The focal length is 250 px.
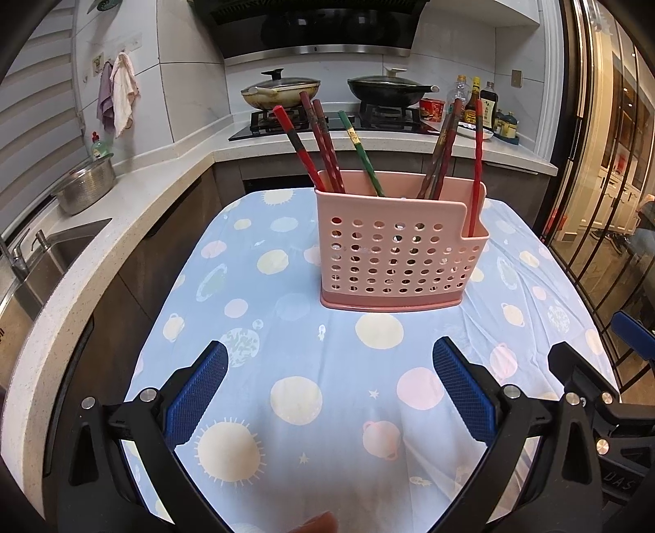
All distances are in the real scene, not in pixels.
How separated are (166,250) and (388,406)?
54.6 centimetres

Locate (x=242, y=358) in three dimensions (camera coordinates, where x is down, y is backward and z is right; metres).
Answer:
(0.098, -0.246, -0.091)

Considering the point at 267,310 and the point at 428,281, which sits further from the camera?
the point at 267,310

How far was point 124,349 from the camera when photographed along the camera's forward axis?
1.099 feet

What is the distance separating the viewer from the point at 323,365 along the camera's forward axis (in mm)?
241

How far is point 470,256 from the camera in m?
0.241

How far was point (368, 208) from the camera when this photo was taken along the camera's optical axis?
204 millimetres

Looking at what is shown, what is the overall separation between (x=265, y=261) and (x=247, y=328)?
4.54 inches

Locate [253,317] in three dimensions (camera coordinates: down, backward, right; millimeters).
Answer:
(60, -286, -89)

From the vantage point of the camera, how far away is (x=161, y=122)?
59.2 cm

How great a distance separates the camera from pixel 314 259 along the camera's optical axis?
35.9cm

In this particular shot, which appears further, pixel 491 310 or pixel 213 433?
pixel 491 310

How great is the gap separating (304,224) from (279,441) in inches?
13.11

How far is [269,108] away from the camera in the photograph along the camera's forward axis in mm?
805

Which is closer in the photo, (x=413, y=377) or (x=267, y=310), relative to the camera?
(x=413, y=377)

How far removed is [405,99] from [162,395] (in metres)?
1.018

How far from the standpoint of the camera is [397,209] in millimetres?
201
